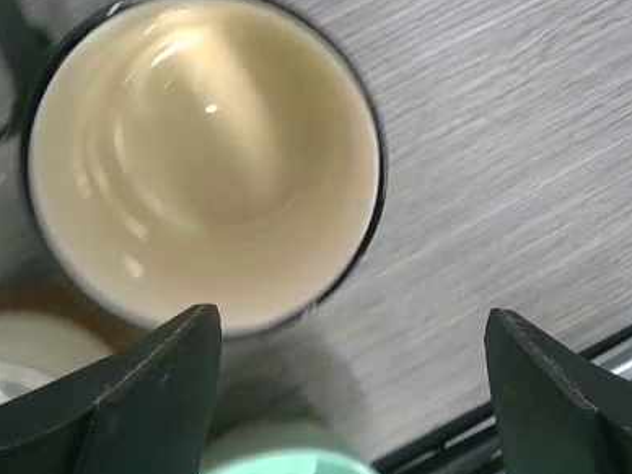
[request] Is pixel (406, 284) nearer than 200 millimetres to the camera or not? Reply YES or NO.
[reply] NO
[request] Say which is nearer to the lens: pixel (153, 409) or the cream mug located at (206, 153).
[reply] pixel (153, 409)
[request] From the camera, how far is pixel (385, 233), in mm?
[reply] 259 millimetres
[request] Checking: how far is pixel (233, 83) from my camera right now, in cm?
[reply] 23 centimetres
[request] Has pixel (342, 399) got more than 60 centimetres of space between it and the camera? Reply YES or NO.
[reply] NO
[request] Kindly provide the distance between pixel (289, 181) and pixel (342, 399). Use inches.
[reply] 4 inches
